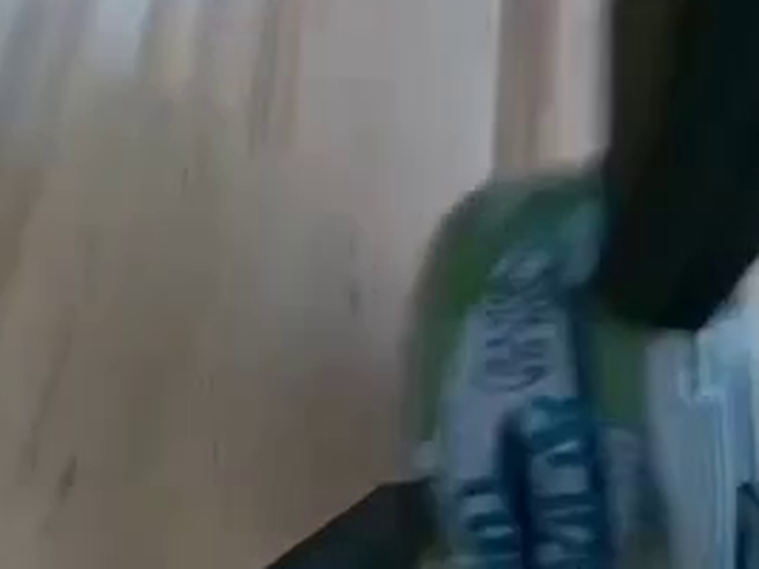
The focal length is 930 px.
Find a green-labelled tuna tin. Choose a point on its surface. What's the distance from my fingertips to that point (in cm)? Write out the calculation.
Where the fingertips would meet: at (595, 521), depth ~ 10.9 cm
Green-labelled tuna tin: at (578, 408), depth ~ 10.5 cm
Forward = object depth - fingertip depth = 10.5 - 10.9 = -0.4 cm
Right of the fingertips ~ -0.2 cm
Down from the fingertips ~ -1.3 cm
Distance = sqrt(forward**2 + right**2 + down**2) = sqrt((-0.4)**2 + (-0.2)**2 + (-1.3)**2) = 1.4 cm
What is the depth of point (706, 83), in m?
0.09
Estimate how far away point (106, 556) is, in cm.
13.7
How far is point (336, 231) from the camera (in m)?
0.18
